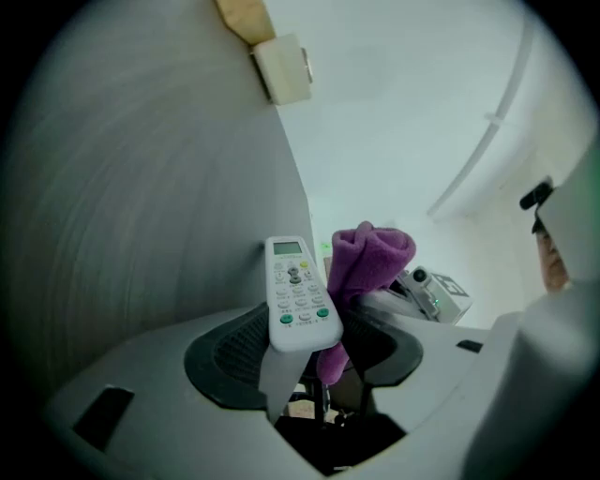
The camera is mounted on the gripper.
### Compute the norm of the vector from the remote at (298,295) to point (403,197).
I'd say 128.0 centimeters.

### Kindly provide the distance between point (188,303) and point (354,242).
Best guess: 10.5 centimeters.

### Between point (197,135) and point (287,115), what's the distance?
About 56.9 centimeters apart.

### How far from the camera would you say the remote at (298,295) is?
It's 9.6 centimeters away.

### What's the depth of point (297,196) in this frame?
It's roughly 55.2 centimeters from the lens.

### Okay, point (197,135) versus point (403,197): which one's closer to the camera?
Closer: point (197,135)

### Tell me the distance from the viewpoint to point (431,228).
Roughly 138.4 centimeters from the viewpoint.

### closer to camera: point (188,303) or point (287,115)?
It looks like point (188,303) is nearer.

